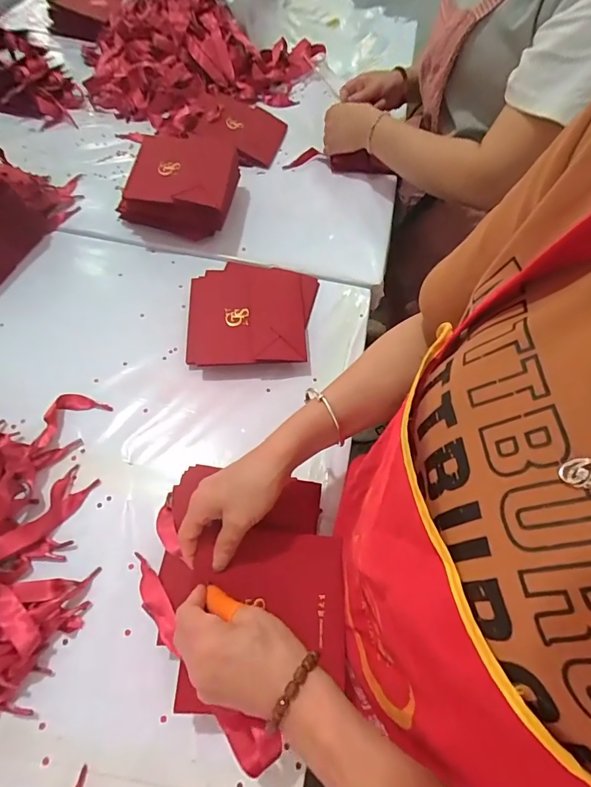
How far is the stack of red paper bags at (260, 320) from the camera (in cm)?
56.3
